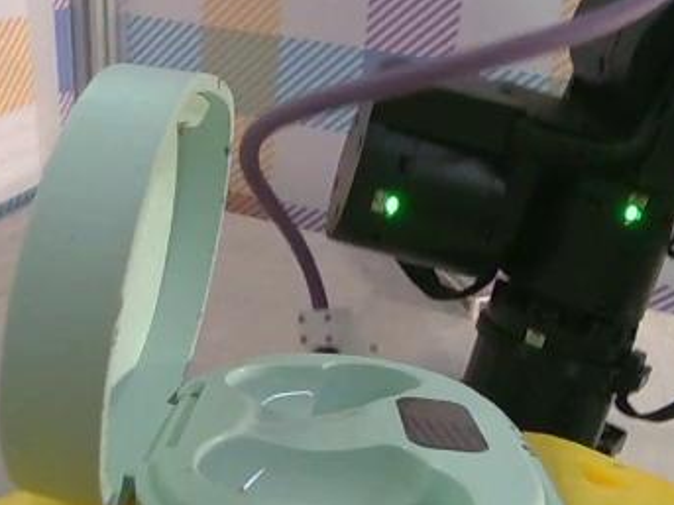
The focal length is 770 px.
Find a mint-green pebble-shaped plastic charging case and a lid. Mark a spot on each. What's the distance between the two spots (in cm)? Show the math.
Mint-green pebble-shaped plastic charging case: at (386, 502), depth ≈ 6.7 cm
Lid: at (111, 285), depth ≈ 5.6 cm
Offset across the image ≈ 2.9 cm
Depth offset = 6.7 - 5.6 = 1.1 cm
Distance = √(offset across the image² + depth offset²) = √(2.9² + 1.1²) = 3.1 cm
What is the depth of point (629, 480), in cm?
7.5
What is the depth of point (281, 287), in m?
0.63
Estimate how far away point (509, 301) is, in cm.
28.9
